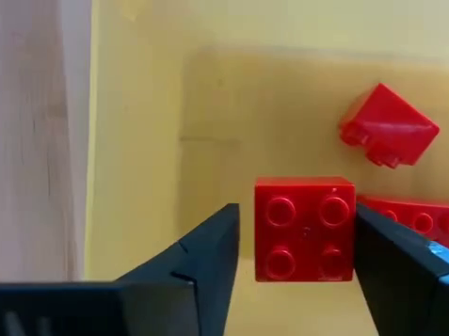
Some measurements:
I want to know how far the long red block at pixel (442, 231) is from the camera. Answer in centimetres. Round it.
The z-distance from the camera to the long red block at pixel (442, 231) is 14 cm.
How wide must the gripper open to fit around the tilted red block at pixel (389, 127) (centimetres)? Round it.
To grasp the tilted red block at pixel (389, 127), the gripper must open about 3 cm.
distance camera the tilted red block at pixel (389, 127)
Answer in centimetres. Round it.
The distance between the lens and the tilted red block at pixel (389, 127) is 13 cm.
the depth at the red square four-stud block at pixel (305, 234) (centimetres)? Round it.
Measured from the camera, the red square four-stud block at pixel (305, 234) is 10 cm away.
